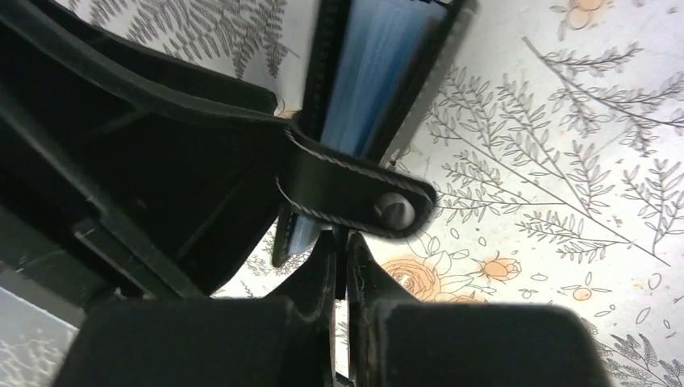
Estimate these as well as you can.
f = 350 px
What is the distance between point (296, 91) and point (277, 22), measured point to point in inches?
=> 1.2
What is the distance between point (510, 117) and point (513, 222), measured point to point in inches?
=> 2.2
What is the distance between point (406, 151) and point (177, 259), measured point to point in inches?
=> 4.6
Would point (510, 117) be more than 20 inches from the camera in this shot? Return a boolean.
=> false
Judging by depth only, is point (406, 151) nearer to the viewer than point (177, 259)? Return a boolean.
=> false
